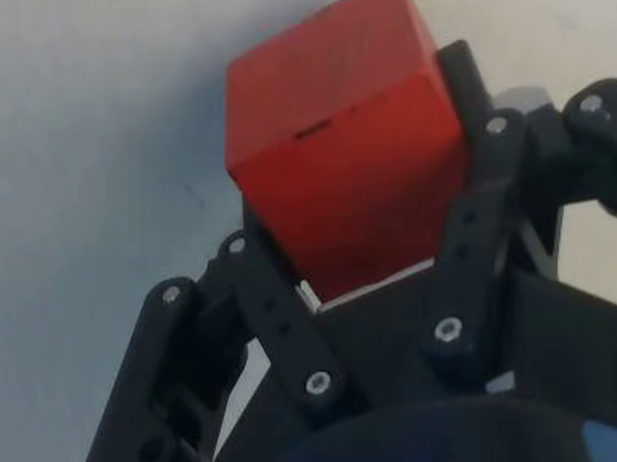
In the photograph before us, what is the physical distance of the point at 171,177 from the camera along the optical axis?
311 millimetres

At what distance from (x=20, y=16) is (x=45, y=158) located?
1.81 inches

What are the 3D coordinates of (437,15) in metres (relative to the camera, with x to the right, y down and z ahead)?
(0.037, -0.062, 0.287)

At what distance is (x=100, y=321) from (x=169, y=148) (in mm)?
75

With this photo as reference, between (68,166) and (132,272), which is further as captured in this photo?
(132,272)

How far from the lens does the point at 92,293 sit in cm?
33.5

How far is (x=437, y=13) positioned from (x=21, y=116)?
127 mm

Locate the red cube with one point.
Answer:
(343,155)

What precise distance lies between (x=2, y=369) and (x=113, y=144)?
4.11 inches

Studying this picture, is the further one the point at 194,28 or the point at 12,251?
the point at 12,251

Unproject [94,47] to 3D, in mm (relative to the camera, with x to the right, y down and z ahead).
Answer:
(-62, -53, 285)

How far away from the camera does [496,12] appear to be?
0.288 m

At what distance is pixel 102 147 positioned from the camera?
30.3 cm

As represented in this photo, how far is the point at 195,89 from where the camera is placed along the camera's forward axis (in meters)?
0.294

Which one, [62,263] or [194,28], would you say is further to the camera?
[62,263]

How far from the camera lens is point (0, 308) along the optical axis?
335 mm

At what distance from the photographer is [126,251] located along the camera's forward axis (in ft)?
1.069

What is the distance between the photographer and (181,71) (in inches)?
11.45
